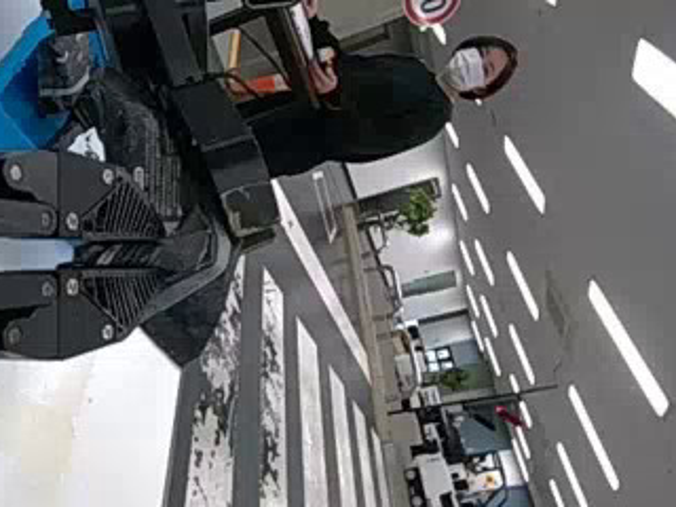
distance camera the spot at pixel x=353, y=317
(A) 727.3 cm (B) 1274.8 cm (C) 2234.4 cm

A

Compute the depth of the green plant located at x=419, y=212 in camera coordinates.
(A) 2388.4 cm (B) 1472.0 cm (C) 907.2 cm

C

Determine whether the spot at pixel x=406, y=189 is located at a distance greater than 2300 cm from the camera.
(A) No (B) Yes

A

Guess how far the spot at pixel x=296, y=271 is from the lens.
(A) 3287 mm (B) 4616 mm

B

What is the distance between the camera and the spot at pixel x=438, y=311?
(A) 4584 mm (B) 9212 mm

B

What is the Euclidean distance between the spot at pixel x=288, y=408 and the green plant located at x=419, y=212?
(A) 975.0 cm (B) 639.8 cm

B

